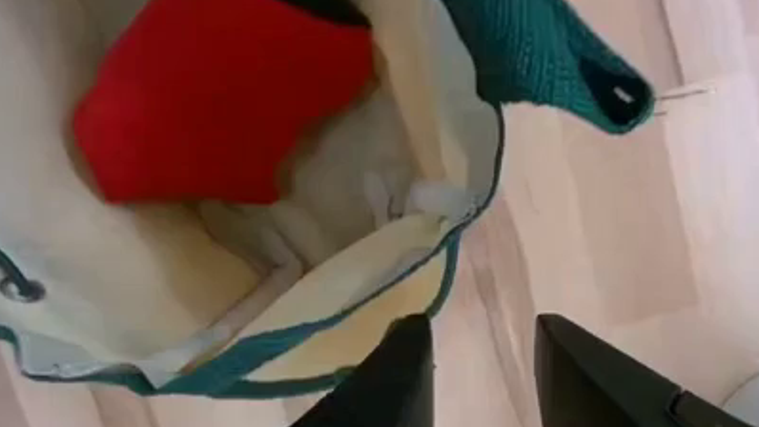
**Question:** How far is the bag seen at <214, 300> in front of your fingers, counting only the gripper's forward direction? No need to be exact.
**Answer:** 0.09 m

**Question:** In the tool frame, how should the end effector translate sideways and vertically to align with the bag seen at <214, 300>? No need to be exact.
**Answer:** left 0.09 m; down 0.04 m

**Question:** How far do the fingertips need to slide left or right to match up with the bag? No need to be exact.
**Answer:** left 0.09 m

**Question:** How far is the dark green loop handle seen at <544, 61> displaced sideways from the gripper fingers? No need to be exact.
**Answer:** right 0.01 m

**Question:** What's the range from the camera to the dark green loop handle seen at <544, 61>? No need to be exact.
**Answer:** 0.11 m

